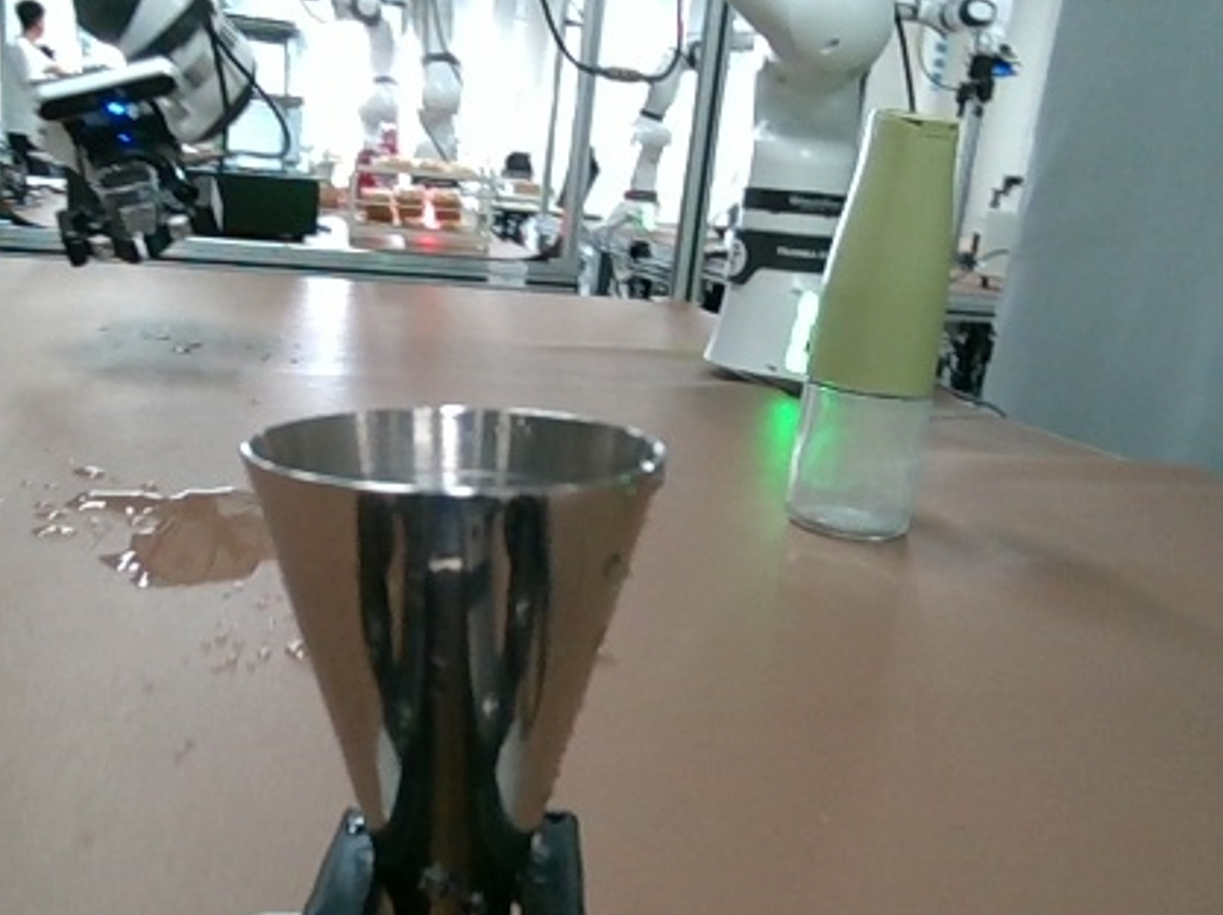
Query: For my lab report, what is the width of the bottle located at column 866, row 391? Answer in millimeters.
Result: approximately 66 mm
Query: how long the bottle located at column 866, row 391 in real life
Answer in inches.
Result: approximately 9.0 in
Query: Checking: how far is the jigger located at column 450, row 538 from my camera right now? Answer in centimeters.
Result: approximately 10.7 cm
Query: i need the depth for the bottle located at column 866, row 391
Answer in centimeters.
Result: approximately 62.6 cm
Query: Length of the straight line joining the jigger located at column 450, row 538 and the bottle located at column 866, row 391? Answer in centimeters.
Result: approximately 55.7 cm
